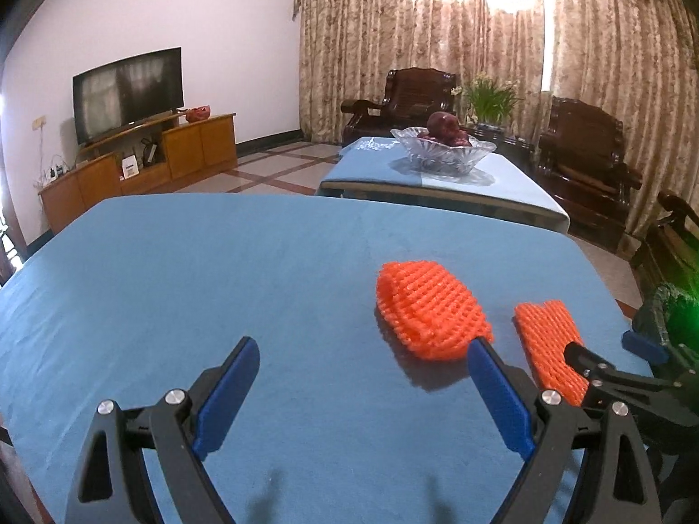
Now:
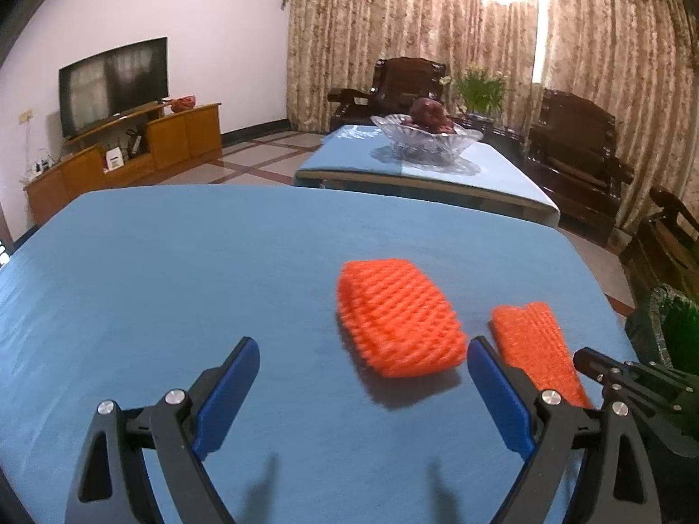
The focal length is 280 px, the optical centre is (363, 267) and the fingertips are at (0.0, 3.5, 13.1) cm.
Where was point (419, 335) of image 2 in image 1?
[452, 324]
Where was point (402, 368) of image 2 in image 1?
[440, 351]
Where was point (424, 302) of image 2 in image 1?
[454, 297]
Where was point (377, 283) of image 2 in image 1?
[414, 281]
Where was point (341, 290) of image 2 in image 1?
[380, 288]
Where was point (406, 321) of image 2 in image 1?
[441, 312]
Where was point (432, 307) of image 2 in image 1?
[461, 301]
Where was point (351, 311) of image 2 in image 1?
[391, 305]
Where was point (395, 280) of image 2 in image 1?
[429, 279]
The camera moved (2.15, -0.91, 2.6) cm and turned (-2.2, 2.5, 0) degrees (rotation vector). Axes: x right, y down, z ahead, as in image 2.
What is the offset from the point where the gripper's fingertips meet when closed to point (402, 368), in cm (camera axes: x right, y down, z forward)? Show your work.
Same point in image 1: (440, 351)
Lens distortion: small
With the camera's turn undone = (440, 351) rotated by (2.2, -2.5, 0) degrees = (426, 339)
Shift in y = 339 - 368 = -29 px
Pixels from centre = 339 - 267 = 72 px
Depth = (focal length * move down - pixels from centre * move ahead) / shift = (280 * (-0.91) - 72 * 2.6) / (-29) = (-254.8 - 187.2) / (-29) = -442 / (-29) = 15.2 cm
Right of the camera: about 2.2 cm
Down from the camera: about 5.8 cm
Offset = (right, down, depth) - fingertips = (2.2, 5.8, 15.2) - (0.0, 3.5, 13.1) = (2.2, 2.3, 2.1) cm
If I closed now, would that point be between the fingertips? no
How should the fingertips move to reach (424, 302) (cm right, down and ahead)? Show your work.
Same point in image 1: (454, 297)
Lens distortion: too large to triangulate
Depth by eye: about 20.0 cm
Right of the camera: about 4.5 cm
Down from the camera: about 2.6 cm
Offset = (right, down, depth) - fingertips = (4.5, 2.6, 20.0) - (0.0, 3.5, 13.1) = (4.5, -0.9, 6.9) cm
If I closed now, would that point be between the fingertips? no
